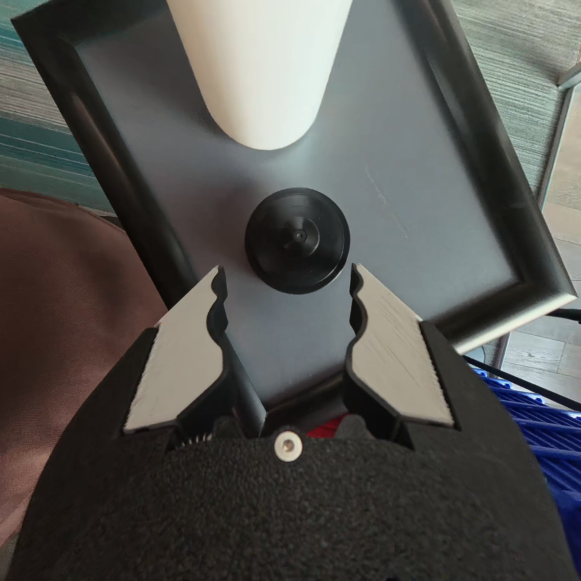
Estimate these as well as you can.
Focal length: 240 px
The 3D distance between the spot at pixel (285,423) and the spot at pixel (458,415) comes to 12.7 cm.
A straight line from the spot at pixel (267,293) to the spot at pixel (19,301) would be 15.8 cm long.
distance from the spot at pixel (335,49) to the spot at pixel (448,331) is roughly 17.2 cm
